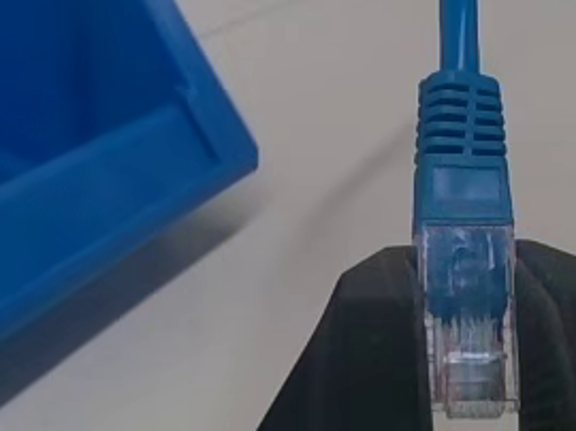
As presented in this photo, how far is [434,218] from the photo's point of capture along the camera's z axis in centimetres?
9.3

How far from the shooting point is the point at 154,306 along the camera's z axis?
230 mm

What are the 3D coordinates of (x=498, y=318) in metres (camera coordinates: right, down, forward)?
(0.023, 0.011, 0.090)

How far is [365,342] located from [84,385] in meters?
0.144

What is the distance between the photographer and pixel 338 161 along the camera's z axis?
0.297 meters

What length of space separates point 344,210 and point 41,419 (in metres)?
0.115

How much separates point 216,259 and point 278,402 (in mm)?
179

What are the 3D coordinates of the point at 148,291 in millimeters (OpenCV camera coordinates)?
(-37, 20, 235)

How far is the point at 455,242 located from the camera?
0.092m

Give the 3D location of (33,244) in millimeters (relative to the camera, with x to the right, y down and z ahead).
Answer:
(-54, 6, 190)

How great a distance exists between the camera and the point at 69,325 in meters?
0.222

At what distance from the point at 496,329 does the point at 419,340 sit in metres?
0.018

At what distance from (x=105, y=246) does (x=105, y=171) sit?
0.018m

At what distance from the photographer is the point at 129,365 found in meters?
0.211

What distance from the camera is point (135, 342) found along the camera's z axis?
8.58 inches

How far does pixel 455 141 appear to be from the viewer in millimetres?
99

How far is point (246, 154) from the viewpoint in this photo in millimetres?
239
